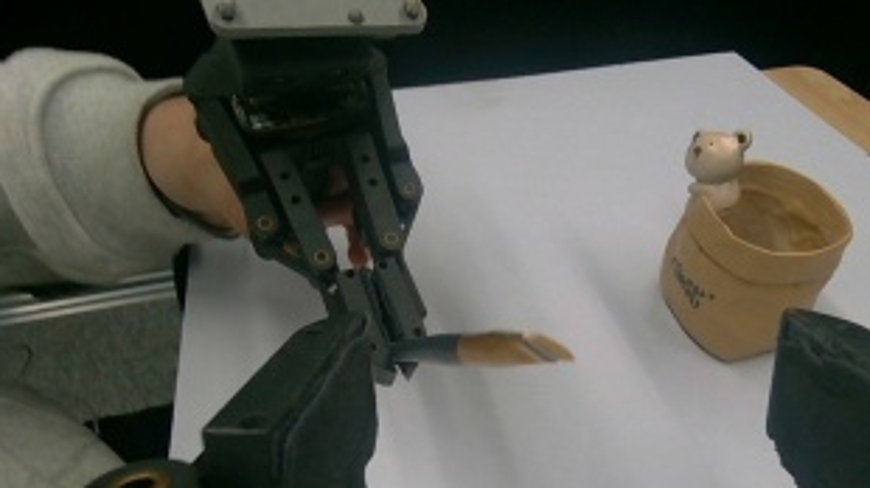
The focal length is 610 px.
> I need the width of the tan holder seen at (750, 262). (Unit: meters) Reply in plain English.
A gripper closing on the tan holder seen at (750, 262) needs an opening of about 0.074 meters.
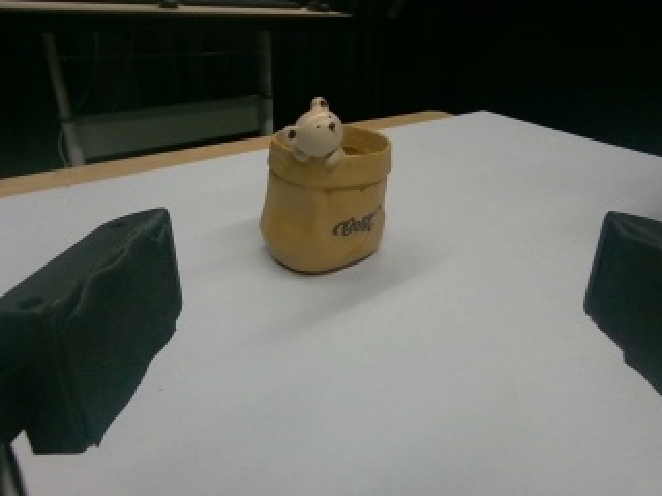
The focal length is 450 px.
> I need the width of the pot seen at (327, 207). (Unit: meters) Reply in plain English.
A gripper closing on the pot seen at (327, 207) needs an opening of about 0.076 meters.
